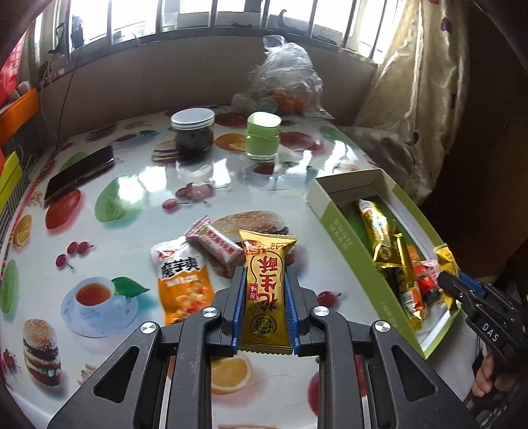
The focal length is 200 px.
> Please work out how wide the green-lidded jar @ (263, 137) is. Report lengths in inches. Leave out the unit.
2.0
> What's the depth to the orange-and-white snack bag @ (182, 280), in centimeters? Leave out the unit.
17.0
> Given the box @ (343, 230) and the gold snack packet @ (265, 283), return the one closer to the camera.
gold snack packet
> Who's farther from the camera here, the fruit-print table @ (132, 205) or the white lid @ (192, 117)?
white lid
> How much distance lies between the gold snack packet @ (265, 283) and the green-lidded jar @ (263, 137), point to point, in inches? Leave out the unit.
9.3
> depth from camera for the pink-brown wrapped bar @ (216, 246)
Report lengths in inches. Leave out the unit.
7.4
